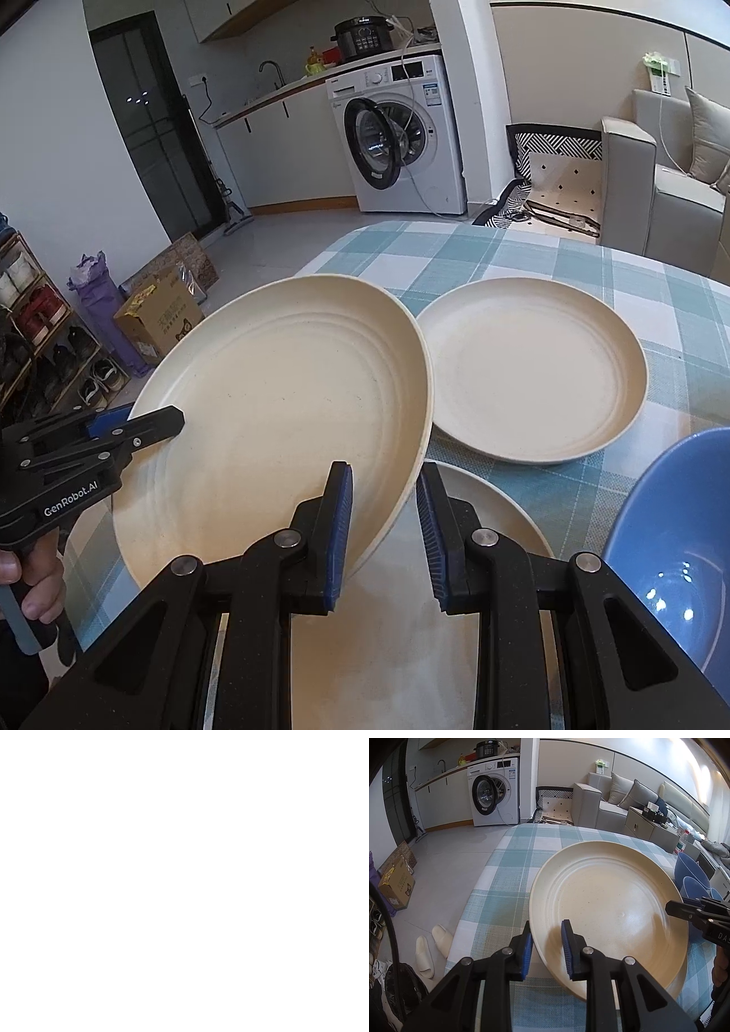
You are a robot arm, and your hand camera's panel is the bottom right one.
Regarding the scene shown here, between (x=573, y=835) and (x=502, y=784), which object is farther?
(x=502, y=784)

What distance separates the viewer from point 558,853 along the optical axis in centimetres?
15.4

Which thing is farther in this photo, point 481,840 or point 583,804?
point 481,840

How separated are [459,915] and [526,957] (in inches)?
32.15

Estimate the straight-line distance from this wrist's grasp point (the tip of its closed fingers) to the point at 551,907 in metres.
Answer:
0.017

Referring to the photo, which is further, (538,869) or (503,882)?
(538,869)

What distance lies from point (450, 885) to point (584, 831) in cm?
95.9

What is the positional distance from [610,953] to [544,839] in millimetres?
358

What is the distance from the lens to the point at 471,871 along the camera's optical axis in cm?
96.2

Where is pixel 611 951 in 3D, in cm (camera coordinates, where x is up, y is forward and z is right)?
(-6.5, 12.1, 6.5)

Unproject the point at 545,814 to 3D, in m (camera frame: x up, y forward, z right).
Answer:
(1.035, 1.781, -0.047)

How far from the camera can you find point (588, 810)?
1.149 meters

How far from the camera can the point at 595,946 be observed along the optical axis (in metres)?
0.124

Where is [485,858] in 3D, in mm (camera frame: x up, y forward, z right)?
(255, 1076, -537)

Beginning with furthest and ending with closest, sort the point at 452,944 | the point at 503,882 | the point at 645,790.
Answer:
the point at 645,790 > the point at 503,882 > the point at 452,944

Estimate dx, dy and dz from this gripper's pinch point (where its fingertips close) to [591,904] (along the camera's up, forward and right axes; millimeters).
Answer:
(17, 17, 47)

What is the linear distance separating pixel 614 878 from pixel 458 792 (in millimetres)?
2032

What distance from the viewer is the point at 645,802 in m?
1.100

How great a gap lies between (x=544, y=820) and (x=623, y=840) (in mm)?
1418

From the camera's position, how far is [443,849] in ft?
3.899

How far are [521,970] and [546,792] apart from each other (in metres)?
2.112

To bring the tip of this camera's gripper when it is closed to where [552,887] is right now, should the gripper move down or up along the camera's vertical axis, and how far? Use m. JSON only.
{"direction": "up", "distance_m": 0.036}

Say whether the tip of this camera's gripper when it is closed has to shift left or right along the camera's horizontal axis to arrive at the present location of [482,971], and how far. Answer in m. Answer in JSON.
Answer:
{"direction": "left", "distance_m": 0.036}

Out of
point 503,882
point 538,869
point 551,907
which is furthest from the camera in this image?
point 538,869

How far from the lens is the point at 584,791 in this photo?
1017 millimetres

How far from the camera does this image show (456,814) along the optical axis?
144.4 centimetres

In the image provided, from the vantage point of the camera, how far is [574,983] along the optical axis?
8.2cm
